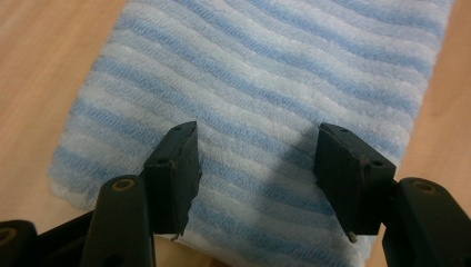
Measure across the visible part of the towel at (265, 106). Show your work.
Actual size ≈ 14.0 cm
Edge pixels: (102, 49), (402, 154)
Size in the image = √((402 - 102)² + (154 - 49)²) = 318 px
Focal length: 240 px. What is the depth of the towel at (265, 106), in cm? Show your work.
Depth = focal length × actual size / size in the image = 240 × 14.0 / 318 = 10.6 cm
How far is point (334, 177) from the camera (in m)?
0.087
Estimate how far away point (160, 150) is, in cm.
7.7
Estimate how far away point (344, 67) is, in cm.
11.5
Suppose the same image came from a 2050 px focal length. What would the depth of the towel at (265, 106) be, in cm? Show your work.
Depth = focal length × actual size / size in the image = 2050 × 14.0 / 318 = 90.3 cm
